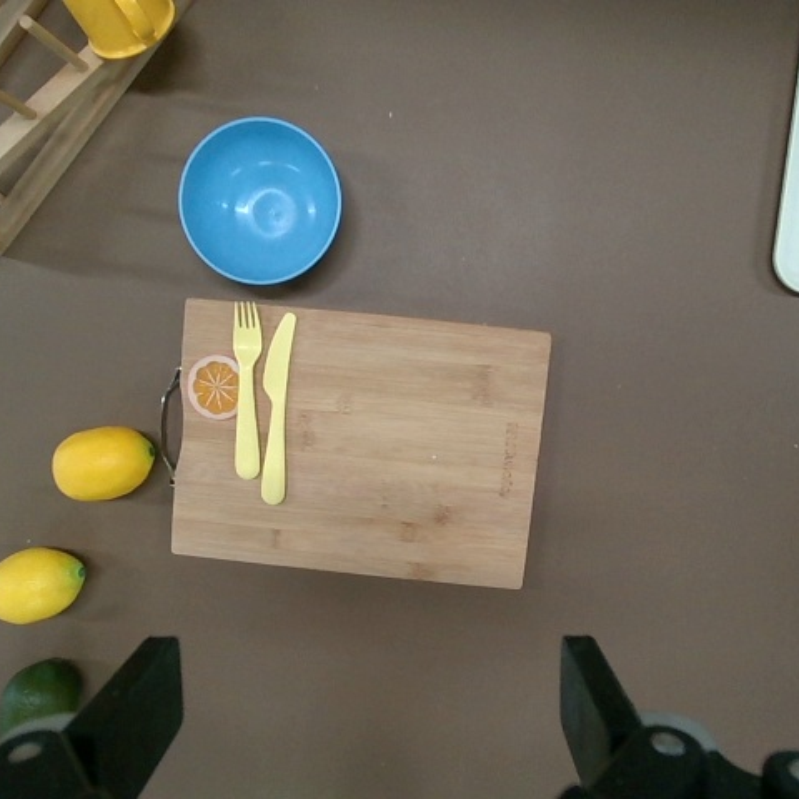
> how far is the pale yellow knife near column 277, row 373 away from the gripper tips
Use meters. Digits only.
0.435
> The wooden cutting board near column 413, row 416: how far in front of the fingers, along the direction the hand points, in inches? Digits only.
16.4
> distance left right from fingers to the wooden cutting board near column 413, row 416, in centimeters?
right 1.0
